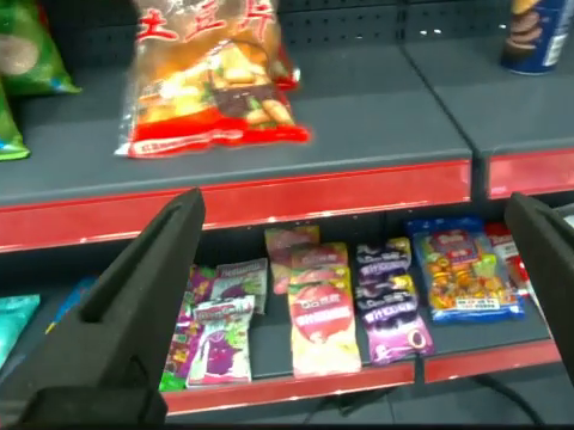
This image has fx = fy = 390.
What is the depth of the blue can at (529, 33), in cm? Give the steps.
Actual size ≈ 6.3 cm
Edge pixels: (509, 29), (564, 40)
Size in pixels = √((564 - 509)² + (40 - 29)²) = 56 px
Distance = focal length × actual size / size in pixels = 390 × 6.3 / 56 = 43.9 cm
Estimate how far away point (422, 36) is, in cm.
57.4
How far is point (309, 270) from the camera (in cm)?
75.9
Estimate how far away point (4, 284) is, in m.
0.813
